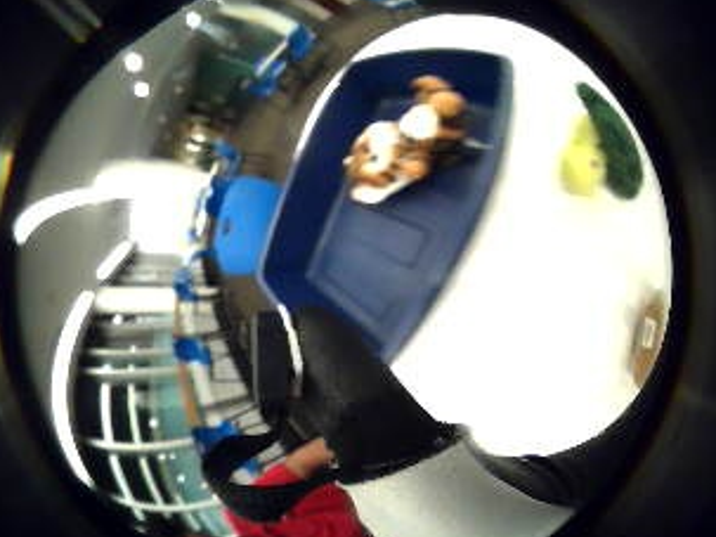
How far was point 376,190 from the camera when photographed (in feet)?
0.723

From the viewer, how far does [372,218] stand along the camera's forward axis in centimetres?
26.7

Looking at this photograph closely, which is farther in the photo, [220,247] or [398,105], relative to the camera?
[220,247]

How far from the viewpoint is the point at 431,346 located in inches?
8.94

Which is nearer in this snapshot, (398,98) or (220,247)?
(398,98)

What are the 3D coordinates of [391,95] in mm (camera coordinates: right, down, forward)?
(69, -276, 225)

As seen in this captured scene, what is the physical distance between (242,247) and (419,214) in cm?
69.9

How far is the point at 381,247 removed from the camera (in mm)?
260

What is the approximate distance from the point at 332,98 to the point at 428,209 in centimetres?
20.9

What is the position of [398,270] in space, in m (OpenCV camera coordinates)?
(0.054, 0.003, 0.249)

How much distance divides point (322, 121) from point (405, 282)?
251mm

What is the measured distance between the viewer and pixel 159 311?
1831 millimetres

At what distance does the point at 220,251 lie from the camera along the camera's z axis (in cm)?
65.7

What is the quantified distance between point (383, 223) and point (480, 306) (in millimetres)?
164

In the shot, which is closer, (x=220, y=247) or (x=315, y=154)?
(x=315, y=154)

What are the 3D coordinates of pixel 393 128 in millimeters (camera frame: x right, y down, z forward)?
(49, -161, 181)

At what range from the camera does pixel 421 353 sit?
0.233 metres

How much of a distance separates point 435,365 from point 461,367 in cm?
3.4

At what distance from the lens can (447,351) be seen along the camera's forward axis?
0.708ft

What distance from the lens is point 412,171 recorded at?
0.584ft
